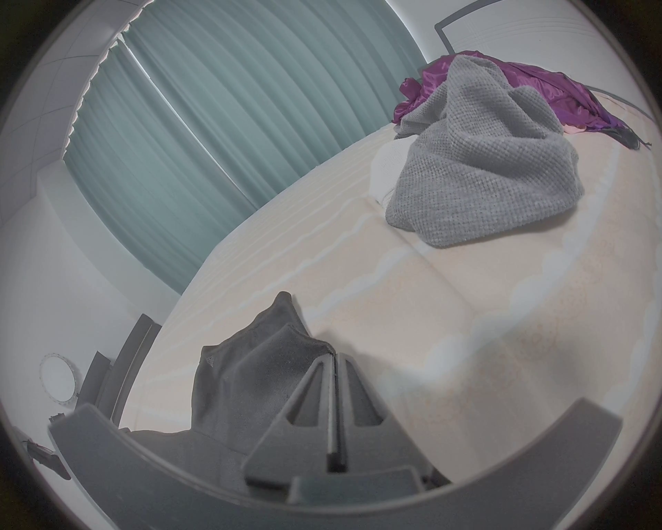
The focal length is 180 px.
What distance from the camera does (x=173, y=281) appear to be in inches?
73.35

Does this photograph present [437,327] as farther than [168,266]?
No

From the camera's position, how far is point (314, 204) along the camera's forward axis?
0.35 m

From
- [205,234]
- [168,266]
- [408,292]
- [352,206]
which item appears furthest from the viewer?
[168,266]

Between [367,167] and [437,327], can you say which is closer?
[437,327]

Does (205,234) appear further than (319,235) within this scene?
Yes

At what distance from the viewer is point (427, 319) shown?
0.09 metres

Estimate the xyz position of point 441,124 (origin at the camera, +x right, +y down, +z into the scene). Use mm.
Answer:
(88, -112, 106)

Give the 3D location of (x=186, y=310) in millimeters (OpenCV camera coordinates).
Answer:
(-434, 137, 440)

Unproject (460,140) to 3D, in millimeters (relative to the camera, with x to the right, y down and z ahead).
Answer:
(87, -84, 89)

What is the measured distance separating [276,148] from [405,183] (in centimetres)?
131.9

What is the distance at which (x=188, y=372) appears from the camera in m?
0.20

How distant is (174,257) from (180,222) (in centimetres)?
52.0

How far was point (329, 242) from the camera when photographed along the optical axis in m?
0.21

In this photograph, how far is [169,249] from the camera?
61.64 inches

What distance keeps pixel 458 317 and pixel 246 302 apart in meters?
0.24

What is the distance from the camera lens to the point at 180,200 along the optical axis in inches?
49.88

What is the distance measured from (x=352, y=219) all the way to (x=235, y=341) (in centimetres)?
18.5

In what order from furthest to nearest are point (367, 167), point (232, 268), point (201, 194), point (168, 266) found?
1. point (168, 266)
2. point (201, 194)
3. point (232, 268)
4. point (367, 167)

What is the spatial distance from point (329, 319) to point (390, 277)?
55 millimetres

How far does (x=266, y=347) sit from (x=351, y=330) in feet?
0.20

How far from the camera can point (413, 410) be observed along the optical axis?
0.209ft

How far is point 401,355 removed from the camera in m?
0.09
